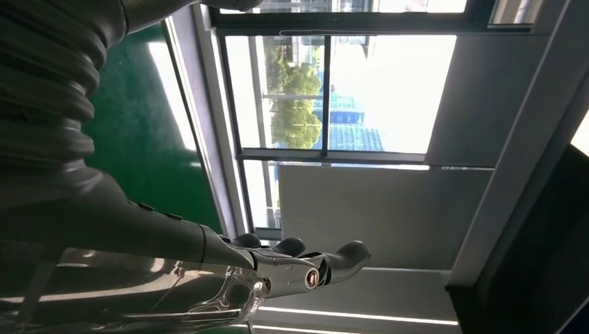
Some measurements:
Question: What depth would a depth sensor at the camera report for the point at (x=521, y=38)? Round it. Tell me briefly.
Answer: Looks like 1.4 meters.

